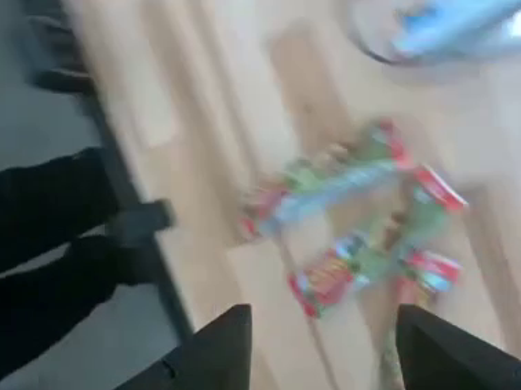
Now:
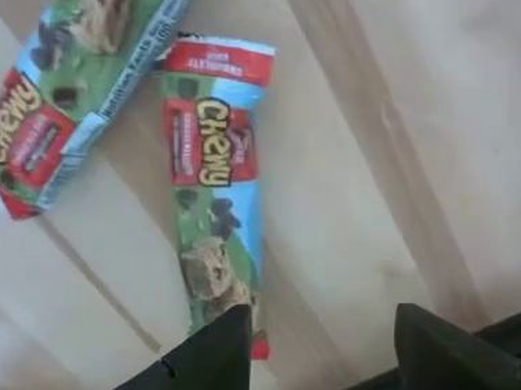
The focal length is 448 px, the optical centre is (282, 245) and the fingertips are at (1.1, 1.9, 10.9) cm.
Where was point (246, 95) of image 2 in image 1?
[442, 284]
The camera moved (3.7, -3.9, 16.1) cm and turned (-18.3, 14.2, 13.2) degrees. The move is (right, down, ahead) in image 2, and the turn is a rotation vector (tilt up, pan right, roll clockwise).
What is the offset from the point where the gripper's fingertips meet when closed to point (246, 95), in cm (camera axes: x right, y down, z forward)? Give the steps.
Match in image 1: (442, 284)
Lens distortion: small
With the camera's turn undone = (442, 284) rotated by (18.3, -14.2, -13.2) degrees = (316, 117)
Shift in x = 316 − 246 = 70 px
Pixels from centre = 316 − 282 = 34 px
Depth = (focal length × move right − pixels from centre × move ahead) ÷ shift = (448 × 3.7 − 34 × 16.1) ÷ 70 = (1657.6 − 547.4) ÷ 70 = 1110.2 ÷ 70 = 15.9 cm
Right of the camera = (x − centre x) × depth ÷ focal length = (246 − 282) × 15.9 ÷ 448 = -1.3 cm
Down from the camera = (y − centre y) × depth ÷ focal length = (95 − 245) × 15.9 ÷ 448 = -5.3 cm
From the fingertips = (right, down, depth) − fingertips = (-1.3, -5.3, 15.9) − (1.1, 1.9, 10.9) = (-2.4, -7.2, 5.0) cm
Would the fingertips close on that exact spot? no
